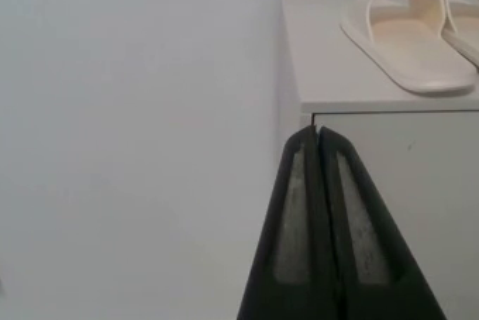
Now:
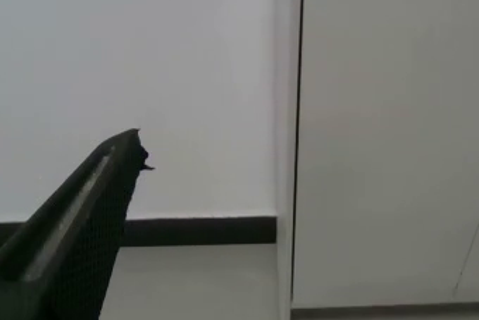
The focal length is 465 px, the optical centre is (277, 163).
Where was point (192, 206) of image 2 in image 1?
[197, 317]
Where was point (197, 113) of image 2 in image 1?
[203, 247]
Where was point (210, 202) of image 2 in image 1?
[214, 314]
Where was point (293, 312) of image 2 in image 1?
out of view
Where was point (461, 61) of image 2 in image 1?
[449, 288]
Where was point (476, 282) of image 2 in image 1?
out of view
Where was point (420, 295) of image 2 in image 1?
out of view
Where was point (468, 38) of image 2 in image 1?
[455, 274]
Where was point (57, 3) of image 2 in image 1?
[71, 164]
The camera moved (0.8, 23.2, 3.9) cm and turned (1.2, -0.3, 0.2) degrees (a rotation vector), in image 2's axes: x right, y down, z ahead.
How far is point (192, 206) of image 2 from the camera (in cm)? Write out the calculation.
Match in image 1: (197, 317)
Lens distortion: small
With the camera's turn undone = (197, 317) rotated by (-1.2, 0.3, -0.2) degrees = (199, 328)
Disparity in y = 328 − 206 = 122 px
Pixels from centre = 328 − 163 = 165 px
Depth = (focal length × move down − pixels from centre × move ahead) / disparity = (465 × 23.2 − 165 × 3.9) / 122 = (10788 − 643.5) / 122 = 10144.5 / 122 = 83.2 cm
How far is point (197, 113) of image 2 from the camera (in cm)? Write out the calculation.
Match in image 1: (203, 247)
Lens distortion: small
With the camera's turn undone = (203, 247) rotated by (-1.2, 0.3, -0.2) degrees = (206, 257)
Disparity in y = 257 − 113 = 144 px
Pixels from centre = 257 − 163 = 94 px
Depth = (focal length × move down − pixels from centre × move ahead) / disparity = (465 × 23.2 − 94 × 3.9) / 144 = (10788 − 366.6) / 144 = 10421.4 / 144 = 72.4 cm
